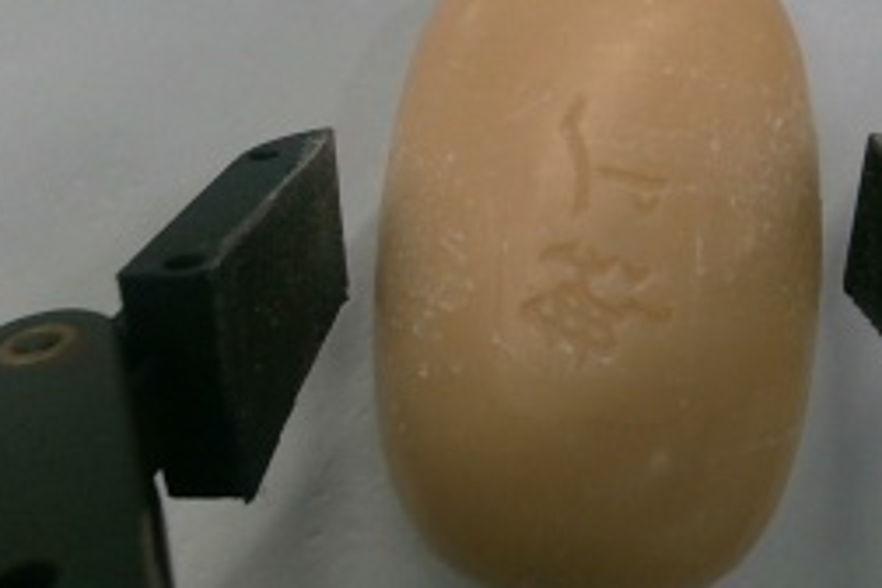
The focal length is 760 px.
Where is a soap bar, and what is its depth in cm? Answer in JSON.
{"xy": [596, 274], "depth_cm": 8.1}
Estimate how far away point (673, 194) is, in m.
0.082
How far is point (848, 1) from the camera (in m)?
0.123
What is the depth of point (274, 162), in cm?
8.9
